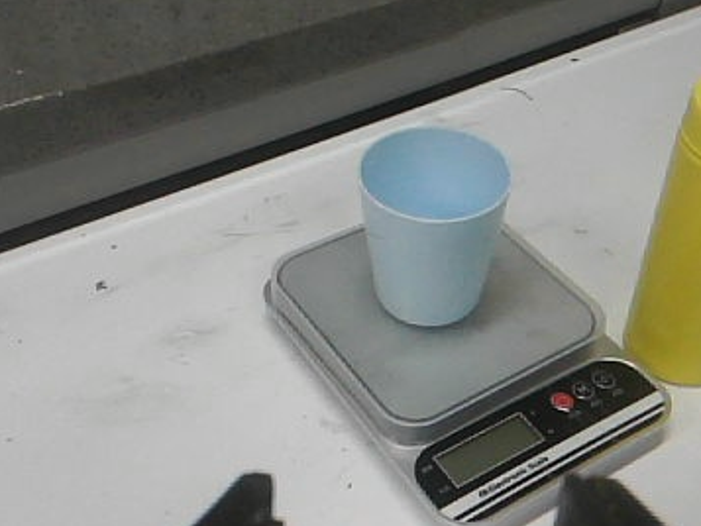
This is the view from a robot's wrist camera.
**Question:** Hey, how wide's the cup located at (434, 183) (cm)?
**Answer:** About 6.4 centimeters

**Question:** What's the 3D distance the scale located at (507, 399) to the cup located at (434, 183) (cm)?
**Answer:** About 11.8 centimeters

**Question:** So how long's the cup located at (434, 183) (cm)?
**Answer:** About 10.0 centimeters

